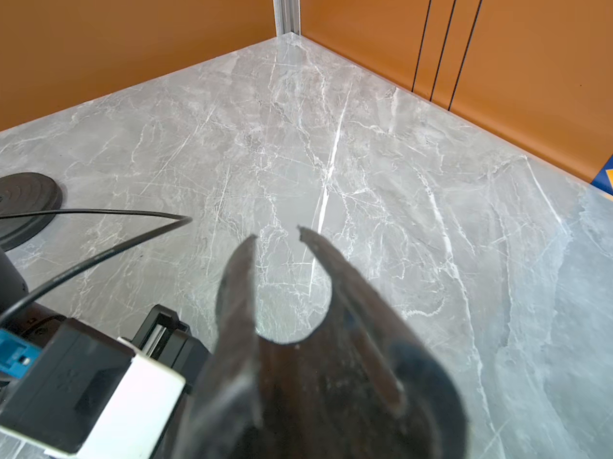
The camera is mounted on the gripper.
Looking at this frame, how far are the fingertips from the black disc, in centimetres? Leave out the unit.
42.8
